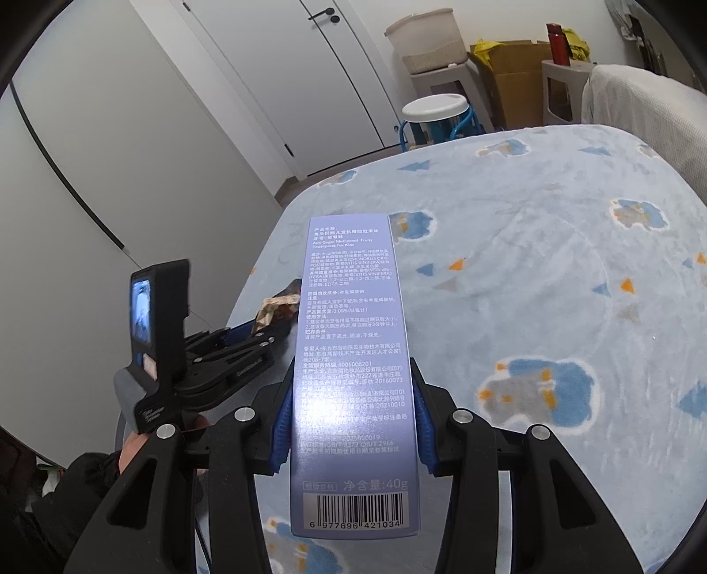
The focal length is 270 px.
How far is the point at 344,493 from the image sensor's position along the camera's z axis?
6.9cm

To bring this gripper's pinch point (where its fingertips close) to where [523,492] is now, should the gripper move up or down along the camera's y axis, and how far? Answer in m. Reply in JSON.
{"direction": "down", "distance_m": 0.019}

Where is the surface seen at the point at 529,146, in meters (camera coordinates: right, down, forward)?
(0.259, -0.221, 0.294)

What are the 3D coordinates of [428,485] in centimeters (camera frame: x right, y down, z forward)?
(4.8, 12.1, 13.8)

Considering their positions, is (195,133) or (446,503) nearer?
(446,503)

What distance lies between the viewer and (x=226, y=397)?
162 mm

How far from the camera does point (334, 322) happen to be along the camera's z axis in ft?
0.351

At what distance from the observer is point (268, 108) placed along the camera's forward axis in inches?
56.20

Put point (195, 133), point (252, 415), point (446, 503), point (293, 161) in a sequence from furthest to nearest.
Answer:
point (293, 161)
point (195, 133)
point (446, 503)
point (252, 415)

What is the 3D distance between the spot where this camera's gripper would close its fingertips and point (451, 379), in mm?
86

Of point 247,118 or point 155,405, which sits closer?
point 155,405

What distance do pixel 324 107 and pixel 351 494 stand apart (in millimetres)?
1825

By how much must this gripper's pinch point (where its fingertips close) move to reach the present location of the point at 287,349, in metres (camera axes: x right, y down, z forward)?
(-0.068, 0.017, 0.135)

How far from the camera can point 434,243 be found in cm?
26.4

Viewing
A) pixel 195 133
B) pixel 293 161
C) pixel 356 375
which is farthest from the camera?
pixel 293 161

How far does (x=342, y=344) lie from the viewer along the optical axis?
10.2 cm

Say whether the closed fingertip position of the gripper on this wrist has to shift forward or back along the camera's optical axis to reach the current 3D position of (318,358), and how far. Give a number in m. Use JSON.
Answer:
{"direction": "back", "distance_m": 0.030}

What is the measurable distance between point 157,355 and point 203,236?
24.70 inches

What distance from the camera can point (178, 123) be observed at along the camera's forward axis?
0.545 meters

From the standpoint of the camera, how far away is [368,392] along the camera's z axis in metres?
0.091

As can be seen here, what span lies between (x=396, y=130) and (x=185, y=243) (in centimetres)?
142.2

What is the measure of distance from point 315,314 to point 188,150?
0.792 metres

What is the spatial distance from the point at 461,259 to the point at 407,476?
0.205 m

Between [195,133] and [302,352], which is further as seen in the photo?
[195,133]

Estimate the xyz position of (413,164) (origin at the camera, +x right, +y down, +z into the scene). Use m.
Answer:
(0.094, -0.209, 0.389)

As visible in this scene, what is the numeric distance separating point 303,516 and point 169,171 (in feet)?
2.578

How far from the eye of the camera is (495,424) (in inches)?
5.66
